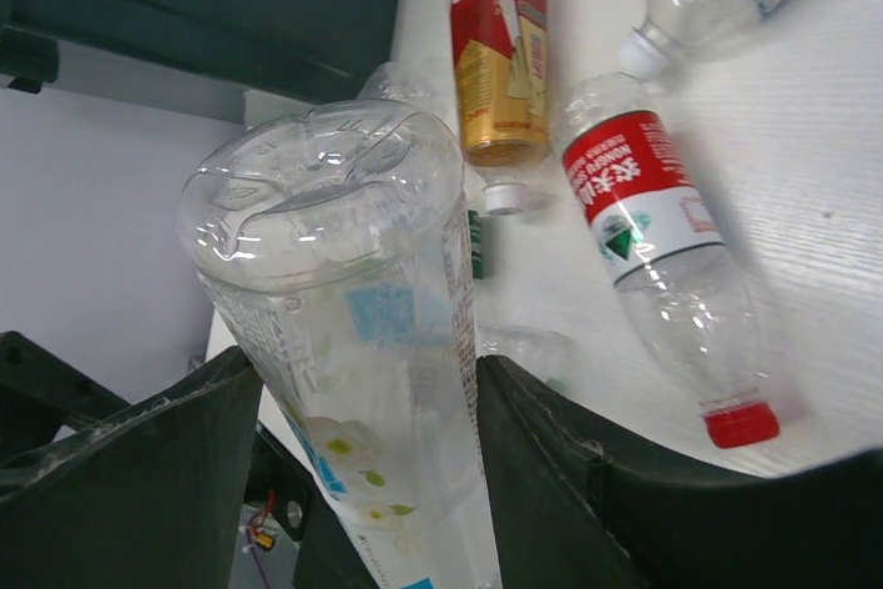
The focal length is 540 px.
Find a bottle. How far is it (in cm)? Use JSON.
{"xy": [670, 263], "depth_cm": 28.6}
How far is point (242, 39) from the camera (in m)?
0.442
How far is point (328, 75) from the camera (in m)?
0.507
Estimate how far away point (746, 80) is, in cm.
31.3
